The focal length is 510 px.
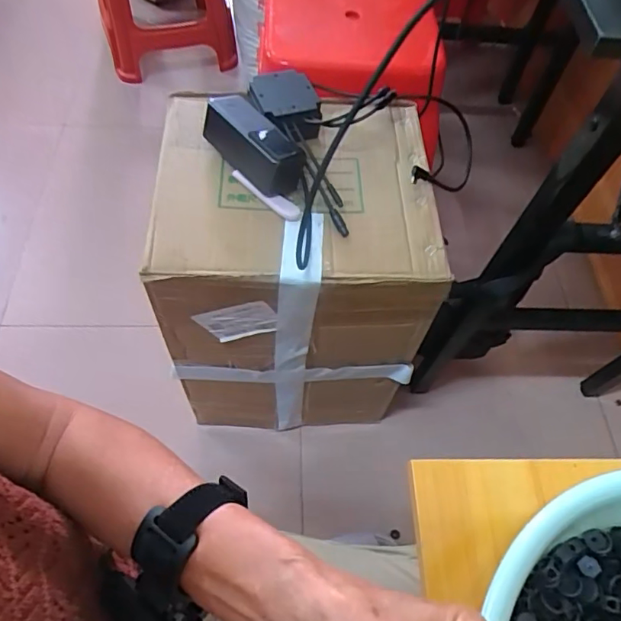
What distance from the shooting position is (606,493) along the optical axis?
334 millimetres

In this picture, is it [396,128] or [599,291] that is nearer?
[396,128]

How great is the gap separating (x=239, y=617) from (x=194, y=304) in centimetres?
40.1

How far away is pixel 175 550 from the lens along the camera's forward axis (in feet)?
0.87

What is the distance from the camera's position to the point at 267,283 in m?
0.56

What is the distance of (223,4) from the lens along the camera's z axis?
1563 millimetres

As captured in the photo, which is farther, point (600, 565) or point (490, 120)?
point (490, 120)

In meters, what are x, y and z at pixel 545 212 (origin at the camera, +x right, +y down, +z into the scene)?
(0.247, -0.103, 0.538)

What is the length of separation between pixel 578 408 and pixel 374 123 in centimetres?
71.4

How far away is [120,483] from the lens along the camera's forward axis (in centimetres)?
29.5

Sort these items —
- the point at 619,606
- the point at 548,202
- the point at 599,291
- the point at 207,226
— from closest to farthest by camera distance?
the point at 619,606 → the point at 548,202 → the point at 207,226 → the point at 599,291

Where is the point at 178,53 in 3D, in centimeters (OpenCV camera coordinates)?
(-41.6, -81.0, 161.0)

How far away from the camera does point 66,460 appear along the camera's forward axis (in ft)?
1.02

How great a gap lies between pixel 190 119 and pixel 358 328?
1.180ft

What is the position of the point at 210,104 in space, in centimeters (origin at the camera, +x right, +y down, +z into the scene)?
(-12.3, -25.2, 62.6)

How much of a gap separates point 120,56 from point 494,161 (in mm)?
1142

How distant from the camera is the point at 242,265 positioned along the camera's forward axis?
0.56m

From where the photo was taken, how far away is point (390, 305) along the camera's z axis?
2.000 feet

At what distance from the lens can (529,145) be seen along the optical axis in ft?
4.45

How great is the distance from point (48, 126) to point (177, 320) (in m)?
1.27

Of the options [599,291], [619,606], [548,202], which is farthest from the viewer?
[599,291]

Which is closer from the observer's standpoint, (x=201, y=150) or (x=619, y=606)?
(x=619, y=606)

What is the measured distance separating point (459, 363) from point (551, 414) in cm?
19.9
